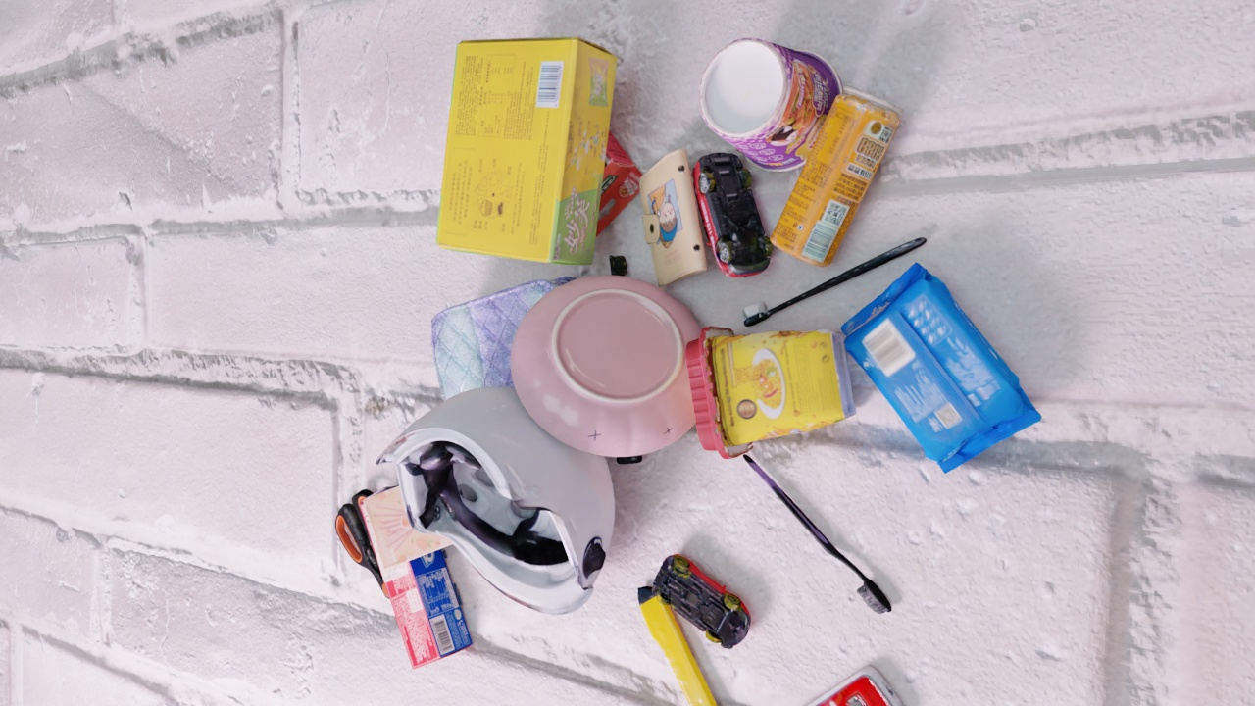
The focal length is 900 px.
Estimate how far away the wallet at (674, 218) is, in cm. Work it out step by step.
Opposite edges: (660, 160), (682, 278)
Actual span ≈ 11.6 cm
Apparent span = √((682 - 660)² + (278 - 160)²) = 120 px
Distance from the camera = focal length · actual span / apparent span = 900 · 11.6 / 120 = 87.0 cm
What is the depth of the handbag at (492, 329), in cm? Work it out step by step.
Opposite edges: (443, 398), (571, 277)
Actual span ≈ 18.7 cm
Apparent span = √((571 - 443)² + (398 - 277)²) = 176 px
Distance from the camera = focal length · actual span / apparent span = 900 · 18.7 / 176 = 95.6 cm
